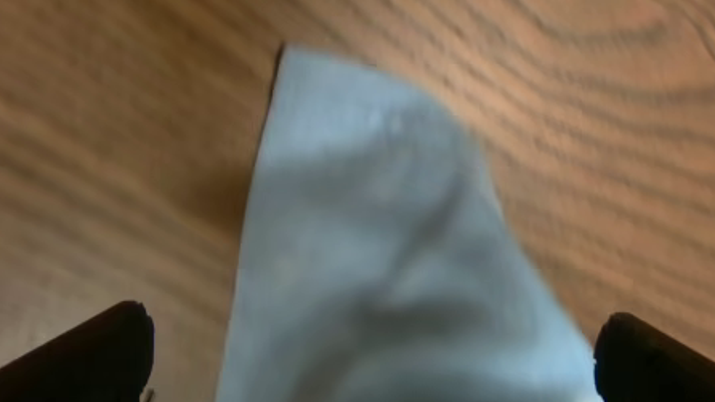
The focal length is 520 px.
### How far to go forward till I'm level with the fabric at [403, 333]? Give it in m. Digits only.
0.043

